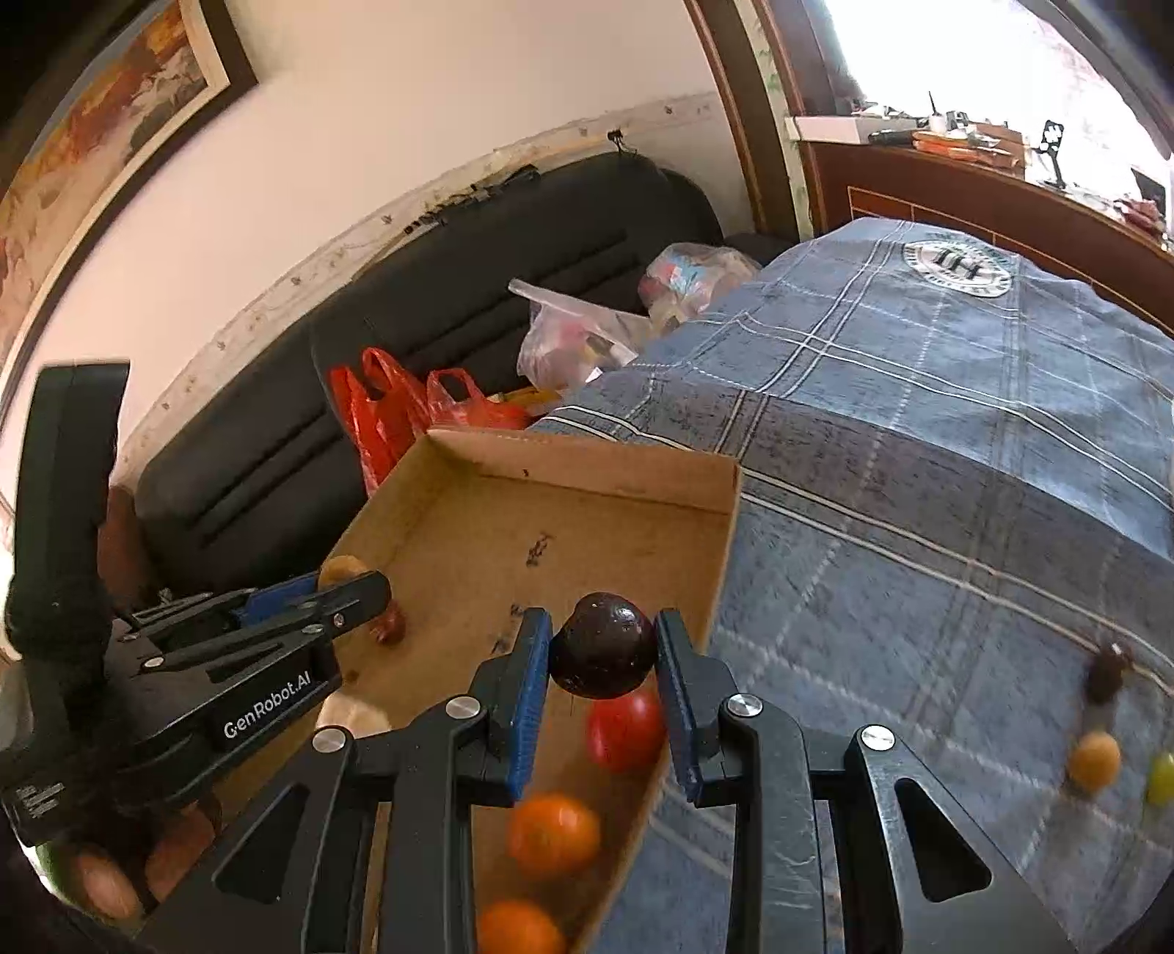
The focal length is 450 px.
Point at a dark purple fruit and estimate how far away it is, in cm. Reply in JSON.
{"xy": [604, 644], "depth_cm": 10.6}
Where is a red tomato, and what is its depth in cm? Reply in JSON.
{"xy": [625, 732], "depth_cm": 14.4}
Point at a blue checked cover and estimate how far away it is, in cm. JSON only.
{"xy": [917, 513], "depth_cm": 18.5}
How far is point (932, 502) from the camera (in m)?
0.18
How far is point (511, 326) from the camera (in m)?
0.95
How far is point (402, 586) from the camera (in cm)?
24.7
